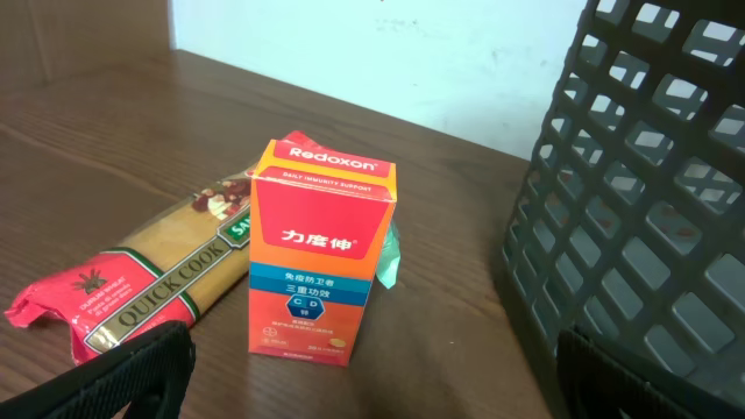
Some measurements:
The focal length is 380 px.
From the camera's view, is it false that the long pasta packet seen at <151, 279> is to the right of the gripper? yes
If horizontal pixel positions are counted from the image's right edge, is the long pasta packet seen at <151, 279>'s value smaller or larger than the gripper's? larger
